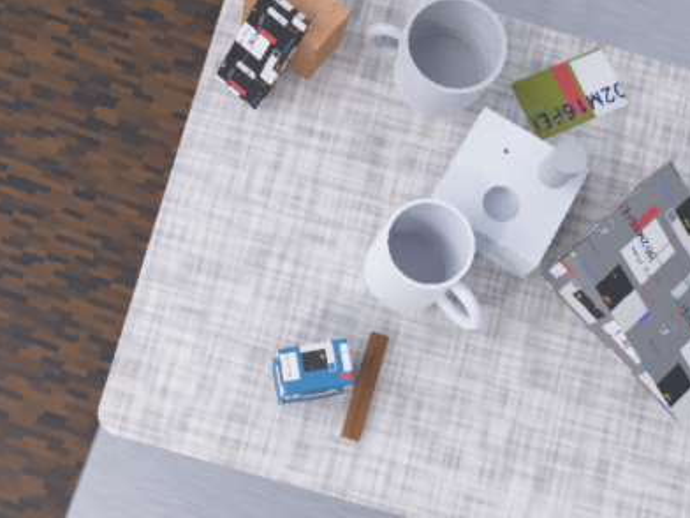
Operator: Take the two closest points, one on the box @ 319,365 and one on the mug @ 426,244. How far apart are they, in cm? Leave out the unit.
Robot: 5.5
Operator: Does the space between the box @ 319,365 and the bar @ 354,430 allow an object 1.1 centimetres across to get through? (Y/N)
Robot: N
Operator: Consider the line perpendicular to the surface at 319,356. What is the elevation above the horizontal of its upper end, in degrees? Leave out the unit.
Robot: 90
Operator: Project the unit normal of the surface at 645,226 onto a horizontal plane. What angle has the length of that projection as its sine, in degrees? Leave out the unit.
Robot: 30
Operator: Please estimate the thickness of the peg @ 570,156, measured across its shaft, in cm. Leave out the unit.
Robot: 2.6
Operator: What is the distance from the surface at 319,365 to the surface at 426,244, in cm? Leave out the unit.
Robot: 16.0
